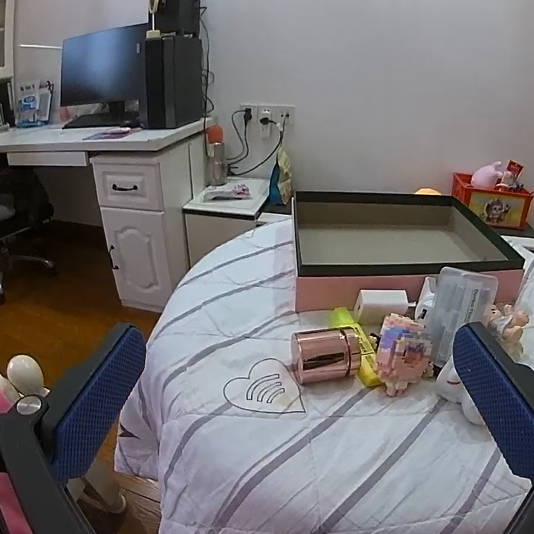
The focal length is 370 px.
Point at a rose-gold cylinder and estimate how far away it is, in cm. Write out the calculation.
Pixel: (323, 355)
Edge pixels: (292, 359), (359, 350)
Apparent size = sqrt((359 - 292)**2 + (359 - 350)**2) = 68 px
Physical size ~ 5.6 cm
Depth = focal length * physical size / apparent size = 370 * 5.6 / 68 = 30.5 cm
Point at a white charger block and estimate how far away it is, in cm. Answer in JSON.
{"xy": [373, 304], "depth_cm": 36.9}
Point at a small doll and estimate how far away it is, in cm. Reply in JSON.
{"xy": [403, 353], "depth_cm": 28.3}
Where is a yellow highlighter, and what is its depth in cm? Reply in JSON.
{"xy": [340, 317], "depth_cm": 36.7}
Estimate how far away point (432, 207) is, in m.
0.60
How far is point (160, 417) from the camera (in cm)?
28.2
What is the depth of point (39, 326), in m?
1.26
